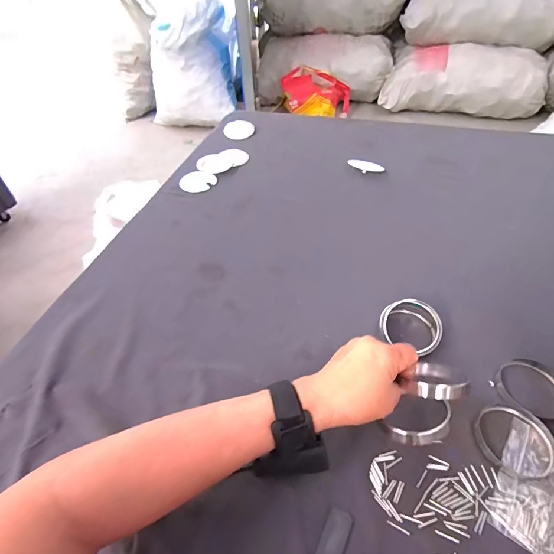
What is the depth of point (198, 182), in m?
0.715
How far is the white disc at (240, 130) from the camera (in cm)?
90.2
